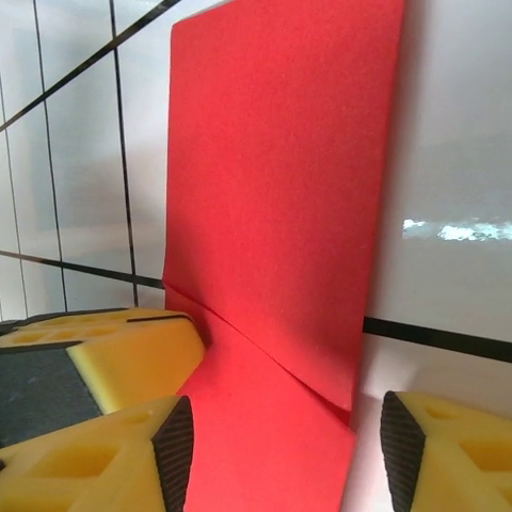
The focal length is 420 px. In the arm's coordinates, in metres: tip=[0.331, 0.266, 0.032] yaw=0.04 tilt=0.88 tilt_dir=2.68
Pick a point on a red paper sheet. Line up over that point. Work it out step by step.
Red paper sheet: at (282, 85)
Where the gripper would land: (340, 392)
Gap right in the picture ≈ -0.016 m
Gap up in the picture ≈ 0.078 m
Picture right, in the arm's axes = (cos(yaw), sin(yaw)) = (cos(0.04), sin(0.04)) = (0.999, 0.040)
Picture up, in the arm's axes = (-sin(yaw), cos(yaw)) = (-0.040, 0.999)
Move = gap right · picture right + gap up · picture up = -0.016 · (0.999, 0.040) + 0.078 · (-0.040, 0.999) = (-0.019, 0.077) m
Goal = tip + move = (0.331, 0.266) + (-0.019, 0.077) = (0.312, 0.343) m
Length of the move = √((-0.019)² + 0.077²) = 0.079 m
Lined up to begin with (within 0.02 m)? 0.079 ≥ 0.02, so no
